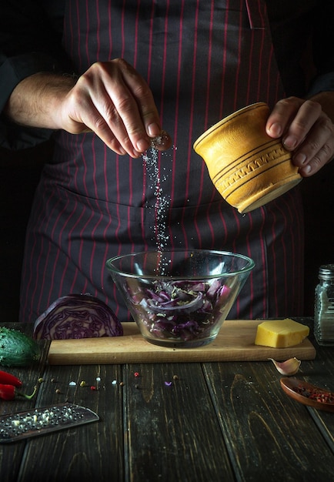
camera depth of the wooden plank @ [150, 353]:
1.45 m
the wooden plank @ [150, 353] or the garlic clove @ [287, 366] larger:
the wooden plank
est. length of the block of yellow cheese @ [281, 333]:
0.07 m
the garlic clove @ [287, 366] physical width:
0.02 m
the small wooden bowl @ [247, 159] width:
0.12 m
